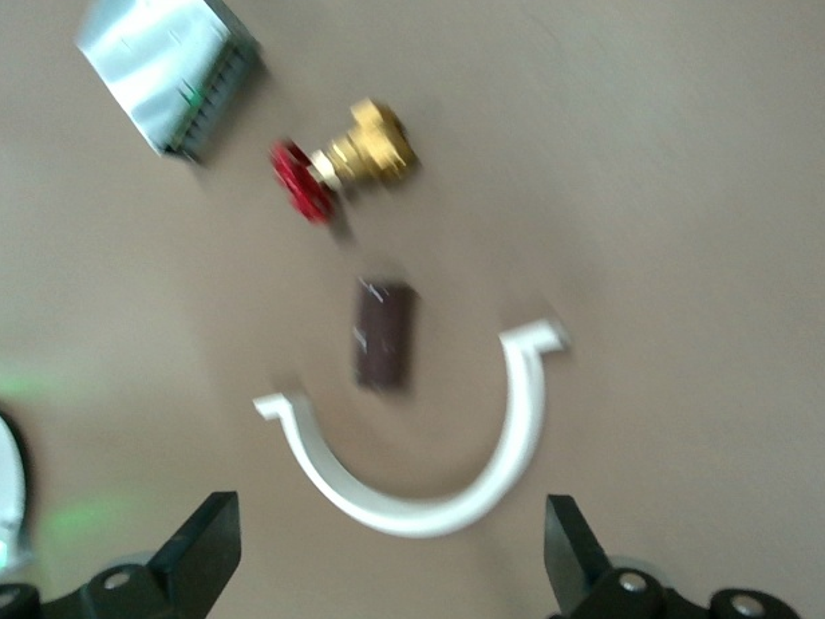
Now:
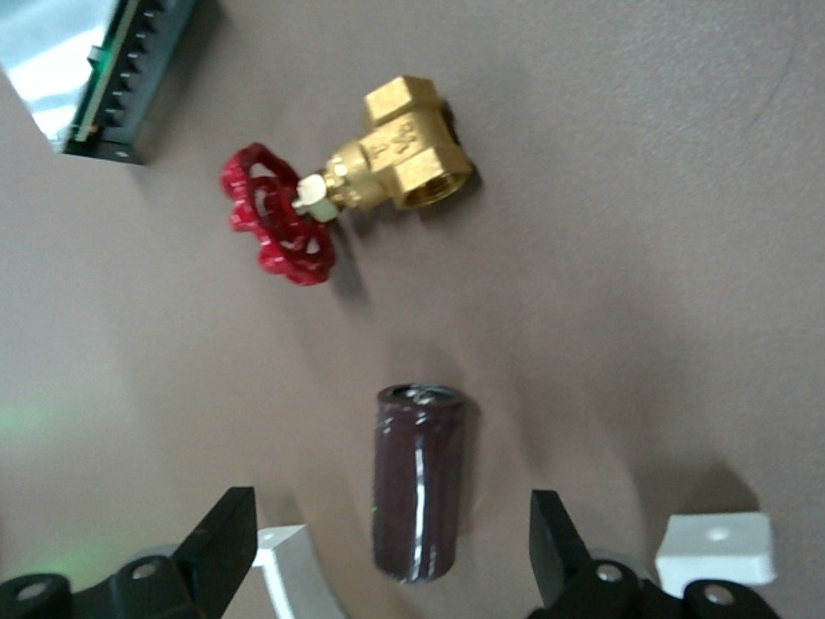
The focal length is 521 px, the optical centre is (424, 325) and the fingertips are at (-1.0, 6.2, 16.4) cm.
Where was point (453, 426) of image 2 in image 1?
[401, 296]
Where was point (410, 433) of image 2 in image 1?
[375, 296]
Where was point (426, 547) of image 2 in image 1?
[385, 366]
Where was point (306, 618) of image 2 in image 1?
[309, 448]
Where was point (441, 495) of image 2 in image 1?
[394, 334]
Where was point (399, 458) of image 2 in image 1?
[368, 310]
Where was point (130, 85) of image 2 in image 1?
[205, 112]
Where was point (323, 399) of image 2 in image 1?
[321, 301]
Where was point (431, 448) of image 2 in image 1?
[388, 305]
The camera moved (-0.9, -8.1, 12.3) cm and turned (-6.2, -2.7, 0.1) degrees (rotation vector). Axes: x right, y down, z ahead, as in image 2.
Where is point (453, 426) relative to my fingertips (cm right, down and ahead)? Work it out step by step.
Same point in image 1: (401, 296)
Lens distortion: small
Without the rotation = (401, 296) rotated by (6.2, 2.7, -0.1) degrees = (425, 239)
Disparity in y = 239 - 426 = -187 px
Pixels from centre = 239 - 325 = -86 px
Depth = (focal length × move down - pixels from centre × move ahead) / disparity = (521 × (-8.1) - (-86) × 12.3) / (-187) = (-4220.1 - (-1057.8)) / (-187) = -3162.3 / (-187) = 16.9 cm
Right of the camera = (x - centre x) × depth / focal length = (453 - 424) × 16.9 / 521 = 0.9 cm
Down from the camera = (y - centre y) × depth / focal length = (426 - 325) × 16.9 / 521 = 3.3 cm
From the fingertips = (right, down, depth) - fingertips = (0.9, 3.3, 16.9) - (-1.0, 6.2, 16.4) = (1.9, -2.9, 0.5) cm
Would closing now pinch that exact spot? no
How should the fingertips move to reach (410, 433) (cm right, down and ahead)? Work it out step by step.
Same point in image 1: (375, 296)
Lens distortion: small
Without the rotation = (375, 296) rotated by (6.2, 2.7, -0.1) degrees = (399, 239)
Disparity in y = 239 - 433 = -194 px
Pixels from centre = 239 - 325 = -86 px
Depth = (focal length × move down - pixels from centre × move ahead) / disparity = (521 × (-8.1) - (-86) × 12.3) / (-194) = (-4220.1 - (-1057.8)) / (-194) = -3162.3 / (-194) = 16.3 cm
Right of the camera = (x - centre x) × depth / focal length = (410 - 424) × 16.3 / 521 = -0.4 cm
Down from the camera = (y - centre y) × depth / focal length = (433 - 325) × 16.3 / 521 = 3.4 cm
From the fingertips = (right, down, depth) - fingertips = (-0.4, 3.4, 16.3) - (-1.0, 6.2, 16.4) = (0.6, -2.8, -0.1) cm
Would closing now pinch that exact spot? no
